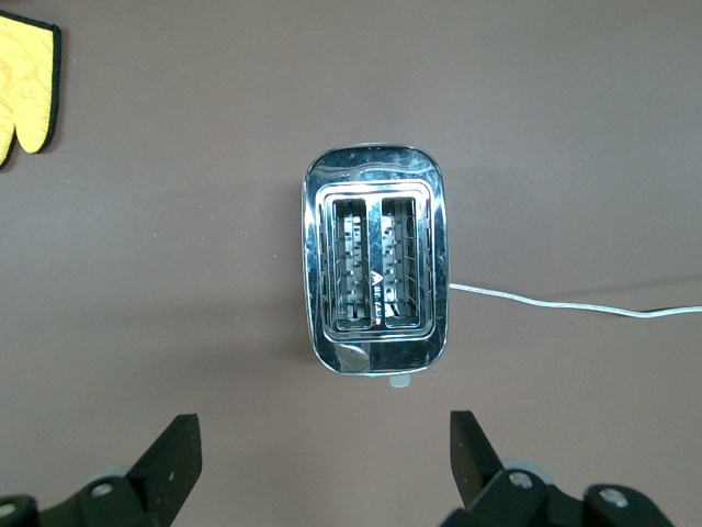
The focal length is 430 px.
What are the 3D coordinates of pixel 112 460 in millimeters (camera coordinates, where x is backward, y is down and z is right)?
(-654, 304, -376)

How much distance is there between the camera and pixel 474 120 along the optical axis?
0.61m

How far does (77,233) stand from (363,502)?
599 millimetres

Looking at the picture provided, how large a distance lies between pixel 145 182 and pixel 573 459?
77.4 cm

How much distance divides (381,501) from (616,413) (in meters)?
0.39

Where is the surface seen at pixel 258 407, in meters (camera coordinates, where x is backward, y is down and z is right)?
(-0.649, 0.218, -0.146)

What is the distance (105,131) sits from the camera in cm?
61.6

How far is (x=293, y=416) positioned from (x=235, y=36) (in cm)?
56.8

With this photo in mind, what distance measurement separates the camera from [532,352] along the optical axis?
0.64 metres

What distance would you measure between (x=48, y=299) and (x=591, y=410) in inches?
33.24

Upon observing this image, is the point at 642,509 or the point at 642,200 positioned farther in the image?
the point at 642,200

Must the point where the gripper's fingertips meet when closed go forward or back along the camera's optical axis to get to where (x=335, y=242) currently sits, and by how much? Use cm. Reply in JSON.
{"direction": "forward", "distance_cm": 29.1}

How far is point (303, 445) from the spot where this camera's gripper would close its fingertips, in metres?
0.54

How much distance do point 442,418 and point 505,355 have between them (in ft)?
0.45

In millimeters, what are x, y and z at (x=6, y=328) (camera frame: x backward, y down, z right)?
(-637, 96, -527)

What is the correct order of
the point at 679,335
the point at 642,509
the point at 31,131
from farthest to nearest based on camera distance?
the point at 679,335
the point at 31,131
the point at 642,509

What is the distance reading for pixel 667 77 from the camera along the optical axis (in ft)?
1.99

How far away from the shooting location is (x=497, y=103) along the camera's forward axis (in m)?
0.61

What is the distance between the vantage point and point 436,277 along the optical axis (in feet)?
1.48

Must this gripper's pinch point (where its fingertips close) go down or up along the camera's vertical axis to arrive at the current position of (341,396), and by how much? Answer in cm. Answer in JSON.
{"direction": "down", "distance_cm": 14.1}

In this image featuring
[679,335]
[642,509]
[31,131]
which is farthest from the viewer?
[679,335]

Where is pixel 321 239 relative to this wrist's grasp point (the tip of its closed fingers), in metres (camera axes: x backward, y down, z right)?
(-0.288, -0.087, -0.023)

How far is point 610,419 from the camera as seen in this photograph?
649 millimetres

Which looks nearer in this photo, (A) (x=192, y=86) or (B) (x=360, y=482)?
(A) (x=192, y=86)

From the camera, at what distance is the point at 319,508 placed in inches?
26.02

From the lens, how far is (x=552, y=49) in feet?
1.99

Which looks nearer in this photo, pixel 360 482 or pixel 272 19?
pixel 272 19
